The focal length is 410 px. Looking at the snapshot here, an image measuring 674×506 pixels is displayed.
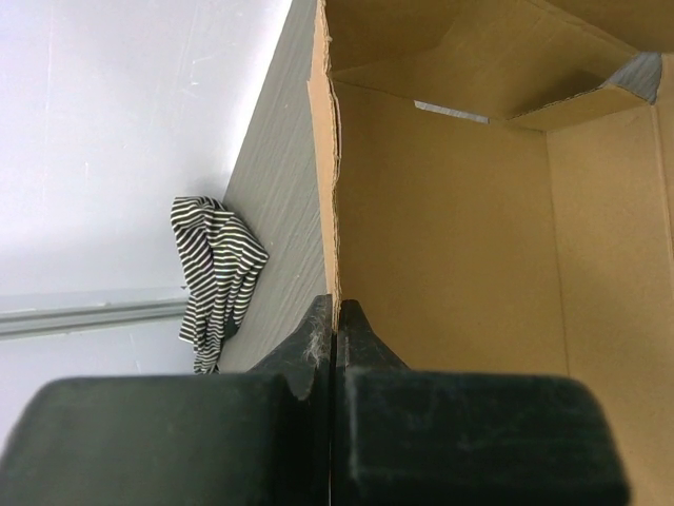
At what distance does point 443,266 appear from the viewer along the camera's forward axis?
0.215 m

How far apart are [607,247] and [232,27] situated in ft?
1.594

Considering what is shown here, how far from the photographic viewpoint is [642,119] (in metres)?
0.226

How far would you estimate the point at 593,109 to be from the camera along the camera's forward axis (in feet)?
0.764

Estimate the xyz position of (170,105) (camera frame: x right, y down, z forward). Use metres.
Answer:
(-0.221, -0.196, 0.540)

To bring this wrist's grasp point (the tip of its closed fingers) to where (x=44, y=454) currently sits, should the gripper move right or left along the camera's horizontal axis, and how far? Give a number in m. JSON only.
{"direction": "left", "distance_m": 0.020}

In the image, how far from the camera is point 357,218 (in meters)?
0.190

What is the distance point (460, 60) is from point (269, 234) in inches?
15.50

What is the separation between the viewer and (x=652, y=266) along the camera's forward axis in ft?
0.733

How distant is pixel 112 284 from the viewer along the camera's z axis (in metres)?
0.695

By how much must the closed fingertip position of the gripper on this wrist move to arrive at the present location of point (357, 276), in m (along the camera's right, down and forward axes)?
(0.011, -0.007, 0.037)

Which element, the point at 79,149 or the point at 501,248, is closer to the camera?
the point at 501,248

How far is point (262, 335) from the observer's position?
0.568m

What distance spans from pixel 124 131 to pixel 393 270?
483 millimetres

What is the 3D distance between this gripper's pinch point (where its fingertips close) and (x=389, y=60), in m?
0.110

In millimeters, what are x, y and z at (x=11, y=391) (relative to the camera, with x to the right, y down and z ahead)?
(-458, 191, 572)

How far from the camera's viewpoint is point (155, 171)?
59.3 cm

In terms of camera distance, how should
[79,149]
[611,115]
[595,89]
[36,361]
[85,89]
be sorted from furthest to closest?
[36,361], [79,149], [85,89], [611,115], [595,89]

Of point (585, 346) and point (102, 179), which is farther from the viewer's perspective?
point (102, 179)

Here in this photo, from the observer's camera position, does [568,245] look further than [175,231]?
No

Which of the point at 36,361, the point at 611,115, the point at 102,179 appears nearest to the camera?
the point at 611,115

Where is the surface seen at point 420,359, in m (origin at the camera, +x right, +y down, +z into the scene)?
(0.040, 0.051, 0.202)

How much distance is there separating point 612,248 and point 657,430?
0.337ft

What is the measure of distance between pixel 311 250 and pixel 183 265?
0.838ft

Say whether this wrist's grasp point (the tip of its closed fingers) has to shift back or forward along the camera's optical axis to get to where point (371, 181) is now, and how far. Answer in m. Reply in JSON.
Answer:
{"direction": "forward", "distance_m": 0.047}

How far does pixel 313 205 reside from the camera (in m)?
0.472

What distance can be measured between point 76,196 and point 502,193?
1.836ft
